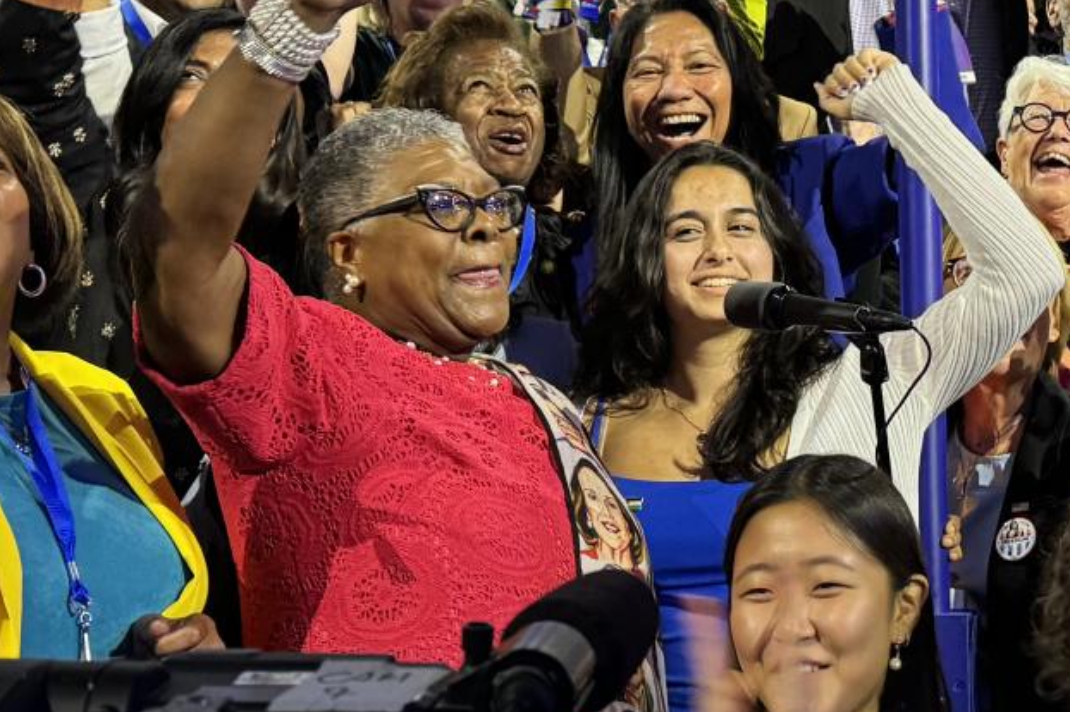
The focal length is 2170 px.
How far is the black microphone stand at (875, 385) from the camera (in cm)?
259.4
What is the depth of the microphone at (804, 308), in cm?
256.6
